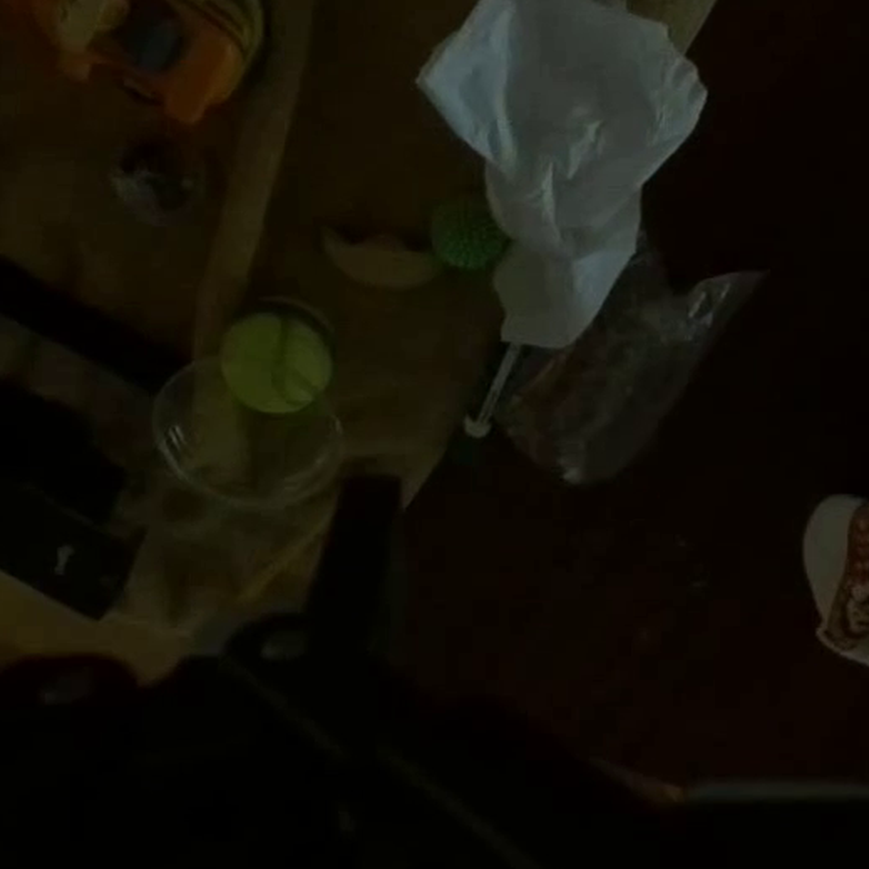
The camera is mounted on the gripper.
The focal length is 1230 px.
<question>Turning the picture a quarter turn counterclockwise, is the green spiky ball at (469,233) then below or above the yellow-green ball at (277,360)?</question>
<answer>above</answer>
<question>If your gaze crosses the photo side to side and lands on the yellow-green ball at (277,360) later than the green spiky ball at (469,233), which edge is it heading toward, right or left?</question>
<answer>left</answer>
